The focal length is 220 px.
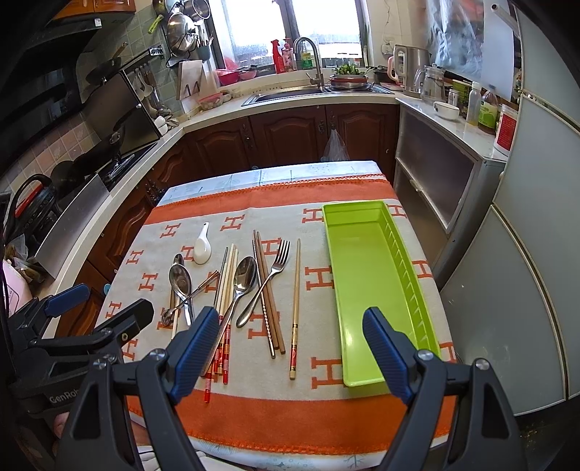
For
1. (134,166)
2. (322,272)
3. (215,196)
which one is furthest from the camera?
(134,166)

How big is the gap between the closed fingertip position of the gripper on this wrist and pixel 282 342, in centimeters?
17.6

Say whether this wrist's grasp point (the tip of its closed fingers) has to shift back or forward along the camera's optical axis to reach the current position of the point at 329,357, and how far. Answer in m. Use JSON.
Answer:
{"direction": "forward", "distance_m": 0.132}

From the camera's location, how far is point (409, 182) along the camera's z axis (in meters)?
0.925

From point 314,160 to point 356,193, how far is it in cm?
70.7

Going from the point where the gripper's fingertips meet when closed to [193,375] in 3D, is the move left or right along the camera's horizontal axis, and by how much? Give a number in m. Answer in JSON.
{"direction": "left", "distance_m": 0.045}

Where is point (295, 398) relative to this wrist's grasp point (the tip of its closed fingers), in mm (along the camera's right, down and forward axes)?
(5, 148, 101)

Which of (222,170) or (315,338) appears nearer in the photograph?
(315,338)

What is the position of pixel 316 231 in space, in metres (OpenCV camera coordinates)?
(0.049, -0.035, 0.414)

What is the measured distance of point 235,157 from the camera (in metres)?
1.064

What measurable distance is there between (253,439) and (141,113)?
1.208 m

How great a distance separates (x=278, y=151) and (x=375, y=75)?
0.860 meters

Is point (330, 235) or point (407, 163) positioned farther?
point (407, 163)

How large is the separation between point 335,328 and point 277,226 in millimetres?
234

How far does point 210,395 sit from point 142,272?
0.317 metres

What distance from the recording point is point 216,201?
534 millimetres

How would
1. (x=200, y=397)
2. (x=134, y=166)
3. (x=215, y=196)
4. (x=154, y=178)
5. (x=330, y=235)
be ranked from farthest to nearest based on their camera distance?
(x=154, y=178), (x=134, y=166), (x=215, y=196), (x=330, y=235), (x=200, y=397)

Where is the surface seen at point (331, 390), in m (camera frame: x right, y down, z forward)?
(0.051, 0.174, 0.231)

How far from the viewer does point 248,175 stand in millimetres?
608

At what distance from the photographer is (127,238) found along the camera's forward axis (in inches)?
23.59

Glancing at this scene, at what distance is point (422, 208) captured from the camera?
0.833m

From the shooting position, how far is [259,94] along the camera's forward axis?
3.819ft

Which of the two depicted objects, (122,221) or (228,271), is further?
(122,221)

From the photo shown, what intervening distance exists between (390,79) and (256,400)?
156.8 centimetres

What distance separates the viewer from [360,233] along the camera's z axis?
392 mm

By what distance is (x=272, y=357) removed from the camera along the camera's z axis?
27.1cm

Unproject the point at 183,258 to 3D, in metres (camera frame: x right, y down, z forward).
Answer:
(-0.220, 0.018, 0.419)
